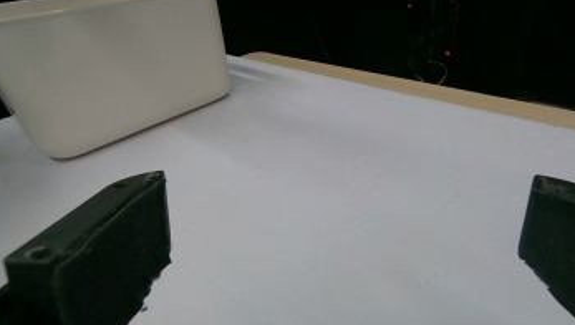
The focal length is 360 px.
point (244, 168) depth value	35 cm
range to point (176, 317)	22 cm
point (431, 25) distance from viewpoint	166 cm
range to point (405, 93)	46 cm
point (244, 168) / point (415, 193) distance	16 cm
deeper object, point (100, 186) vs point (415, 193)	point (100, 186)
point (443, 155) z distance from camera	33 cm
